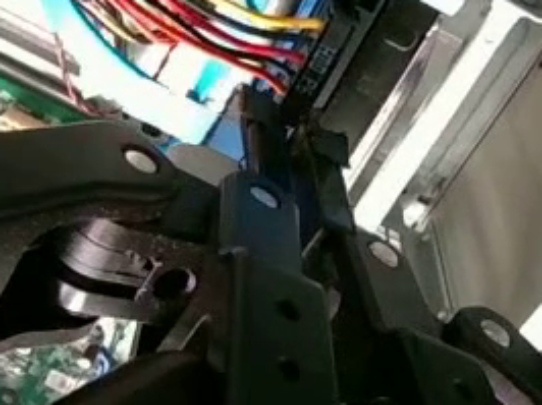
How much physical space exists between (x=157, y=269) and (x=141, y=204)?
10 millimetres

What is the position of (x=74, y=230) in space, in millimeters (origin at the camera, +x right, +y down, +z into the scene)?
(-25, 4, 103)

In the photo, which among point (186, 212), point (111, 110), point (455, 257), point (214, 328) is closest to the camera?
point (214, 328)

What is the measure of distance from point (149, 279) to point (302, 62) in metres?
0.064

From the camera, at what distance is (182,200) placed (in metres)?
0.117

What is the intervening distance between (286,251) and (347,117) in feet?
0.217

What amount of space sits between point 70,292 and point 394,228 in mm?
242

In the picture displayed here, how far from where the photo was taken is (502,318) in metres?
0.128

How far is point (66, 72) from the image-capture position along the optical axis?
324 mm

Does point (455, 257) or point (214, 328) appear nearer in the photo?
point (214, 328)

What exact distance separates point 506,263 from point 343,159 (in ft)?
0.400

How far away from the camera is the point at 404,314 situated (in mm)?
115

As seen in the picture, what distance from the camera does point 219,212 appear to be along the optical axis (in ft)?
0.380

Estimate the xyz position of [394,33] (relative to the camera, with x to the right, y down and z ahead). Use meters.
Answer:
(0.024, -0.033, 0.161)

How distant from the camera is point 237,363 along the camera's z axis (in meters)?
0.082

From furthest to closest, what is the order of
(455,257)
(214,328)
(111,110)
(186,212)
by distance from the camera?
(111,110) → (455,257) → (186,212) → (214,328)

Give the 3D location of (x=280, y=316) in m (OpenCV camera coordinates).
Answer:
(0.001, 0.013, 0.092)

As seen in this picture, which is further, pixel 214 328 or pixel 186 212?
pixel 186 212

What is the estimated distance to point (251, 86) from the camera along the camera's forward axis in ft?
0.534

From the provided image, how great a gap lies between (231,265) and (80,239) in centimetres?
2.1

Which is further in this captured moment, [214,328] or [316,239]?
[316,239]

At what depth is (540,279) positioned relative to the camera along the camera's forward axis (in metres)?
0.226

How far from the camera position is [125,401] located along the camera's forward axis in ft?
0.261
